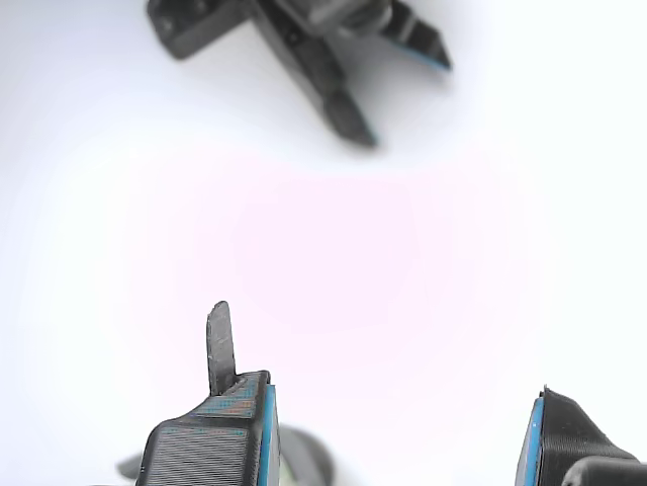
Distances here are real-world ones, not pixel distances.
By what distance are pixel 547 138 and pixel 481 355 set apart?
128 millimetres

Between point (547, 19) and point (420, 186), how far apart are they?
0.140 meters

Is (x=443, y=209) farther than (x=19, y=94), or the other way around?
(x=19, y=94)

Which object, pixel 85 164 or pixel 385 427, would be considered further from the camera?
pixel 85 164

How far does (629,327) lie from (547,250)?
62 mm

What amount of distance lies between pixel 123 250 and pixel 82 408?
104mm

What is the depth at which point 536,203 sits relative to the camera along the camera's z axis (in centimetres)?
36.6

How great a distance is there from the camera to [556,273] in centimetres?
35.3

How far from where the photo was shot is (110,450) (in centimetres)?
38.8

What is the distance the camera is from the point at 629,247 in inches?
13.63

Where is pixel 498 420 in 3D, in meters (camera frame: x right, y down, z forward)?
(0.084, 0.083, 0.340)

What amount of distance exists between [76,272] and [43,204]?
65 mm

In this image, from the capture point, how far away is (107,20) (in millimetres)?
486

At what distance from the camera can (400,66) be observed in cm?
40.8

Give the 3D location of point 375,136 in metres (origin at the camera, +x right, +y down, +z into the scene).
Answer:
(0.023, -0.071, 0.400)

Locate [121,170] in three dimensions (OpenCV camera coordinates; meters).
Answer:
(-0.142, -0.059, 0.441)

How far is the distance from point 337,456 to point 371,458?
0.060 feet

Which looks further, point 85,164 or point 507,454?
point 85,164

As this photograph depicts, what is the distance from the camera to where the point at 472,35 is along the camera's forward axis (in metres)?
0.403

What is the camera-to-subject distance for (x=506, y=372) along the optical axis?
346 millimetres

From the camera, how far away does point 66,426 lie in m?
0.399
